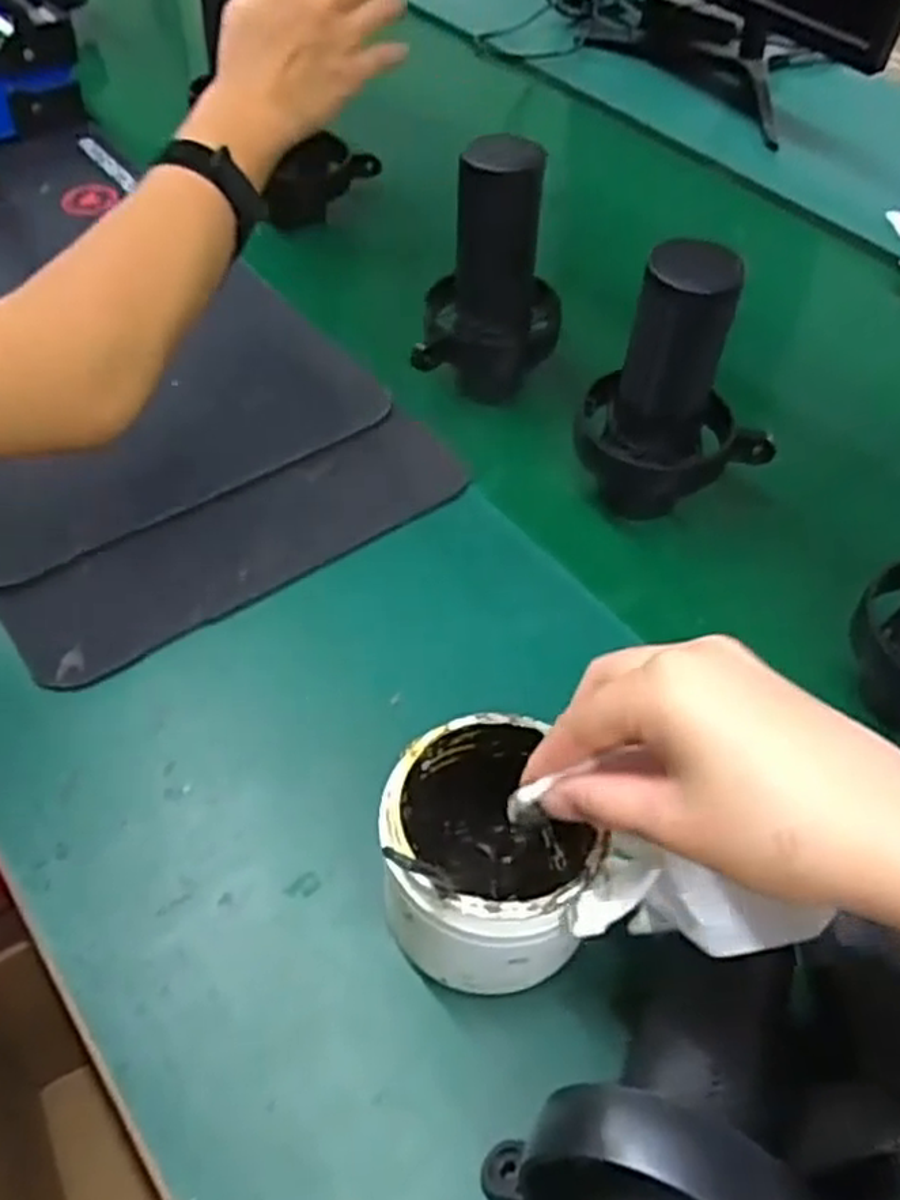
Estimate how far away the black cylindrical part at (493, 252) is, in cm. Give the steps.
Edge pixels: (537, 143), (474, 401)
Actual size ≈ 18.0 cm
Size in pixels = √((537 − 474)² + (401 − 143)²) = 266 px
Focal length ≈ 920 px
Distance = focal length × actual size / size in pixels = 920 × 18.0 / 266 = 62.3 cm
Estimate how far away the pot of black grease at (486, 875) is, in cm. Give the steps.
Edge pixels: (492, 713), (492, 995)
Actual size ≈ 12.5 cm
Size in pixels = 995 − 713 = 282 px
Distance = focal length × actual size / size in pixels = 920 × 12.5 / 282 = 40.8 cm
